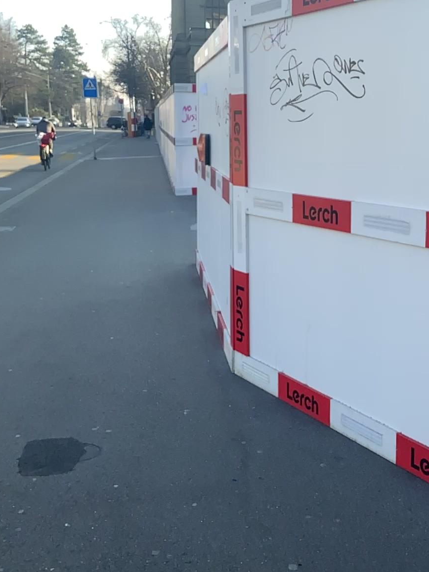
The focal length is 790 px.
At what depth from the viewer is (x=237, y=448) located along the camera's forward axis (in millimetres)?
3699

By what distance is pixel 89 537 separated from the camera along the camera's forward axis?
292 centimetres

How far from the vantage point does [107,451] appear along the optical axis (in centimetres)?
366

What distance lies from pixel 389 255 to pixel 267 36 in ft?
4.51

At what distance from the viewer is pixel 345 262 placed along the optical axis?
12.0ft

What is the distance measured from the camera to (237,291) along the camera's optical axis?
4.59 m

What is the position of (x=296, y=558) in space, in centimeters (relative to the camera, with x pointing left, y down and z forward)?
(-28, 94, 274)

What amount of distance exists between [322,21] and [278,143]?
0.67 metres

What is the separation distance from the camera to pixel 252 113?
13.7 feet

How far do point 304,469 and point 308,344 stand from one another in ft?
2.55

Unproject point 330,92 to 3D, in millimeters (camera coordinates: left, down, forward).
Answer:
(-530, -889, 3594)

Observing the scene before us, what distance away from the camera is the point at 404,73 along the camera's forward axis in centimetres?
312

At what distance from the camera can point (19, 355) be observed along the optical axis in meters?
4.91

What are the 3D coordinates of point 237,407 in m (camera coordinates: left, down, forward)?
(-0.12, 0.64, 4.19)

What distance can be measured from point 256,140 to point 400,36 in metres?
1.24

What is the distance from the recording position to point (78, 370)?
15.3 feet
